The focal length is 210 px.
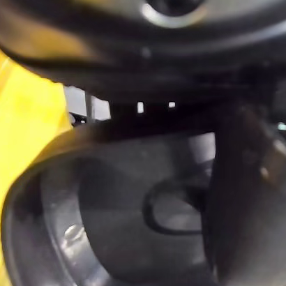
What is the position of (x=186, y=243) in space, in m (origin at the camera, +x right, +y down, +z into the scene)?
(0.024, 0.055, 0.110)

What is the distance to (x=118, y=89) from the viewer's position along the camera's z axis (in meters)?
0.065

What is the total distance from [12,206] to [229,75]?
0.089 m

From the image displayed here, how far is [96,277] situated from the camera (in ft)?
0.404

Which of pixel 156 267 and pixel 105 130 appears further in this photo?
pixel 156 267

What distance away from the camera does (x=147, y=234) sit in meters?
0.111

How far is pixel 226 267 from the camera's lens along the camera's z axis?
6.7cm

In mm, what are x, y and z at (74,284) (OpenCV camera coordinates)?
(-36, 77, 119)

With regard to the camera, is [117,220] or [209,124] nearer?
[209,124]

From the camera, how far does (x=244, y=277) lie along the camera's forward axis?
6.4 cm

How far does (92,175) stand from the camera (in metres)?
0.097

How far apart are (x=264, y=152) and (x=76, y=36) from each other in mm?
51

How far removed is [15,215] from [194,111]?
0.080m

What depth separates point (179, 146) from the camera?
8.3 cm

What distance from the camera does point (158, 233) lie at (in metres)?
0.110

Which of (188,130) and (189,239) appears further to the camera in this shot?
(189,239)

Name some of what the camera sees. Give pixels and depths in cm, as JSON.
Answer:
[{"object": "shell", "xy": [115, 224], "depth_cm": 11.1}]

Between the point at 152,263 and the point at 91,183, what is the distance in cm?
6.0
